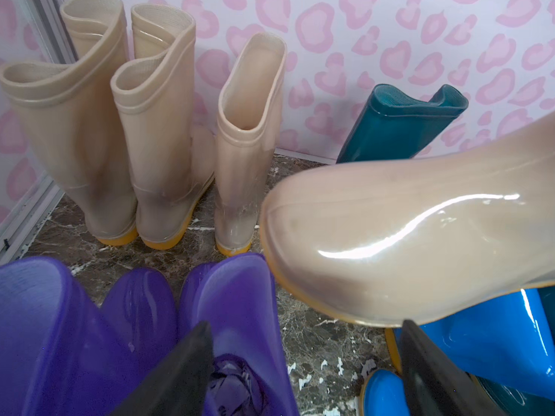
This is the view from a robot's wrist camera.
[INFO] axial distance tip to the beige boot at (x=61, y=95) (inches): 5
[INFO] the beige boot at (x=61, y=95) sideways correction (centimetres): left by 17
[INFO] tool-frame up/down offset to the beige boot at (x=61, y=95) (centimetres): up by 6
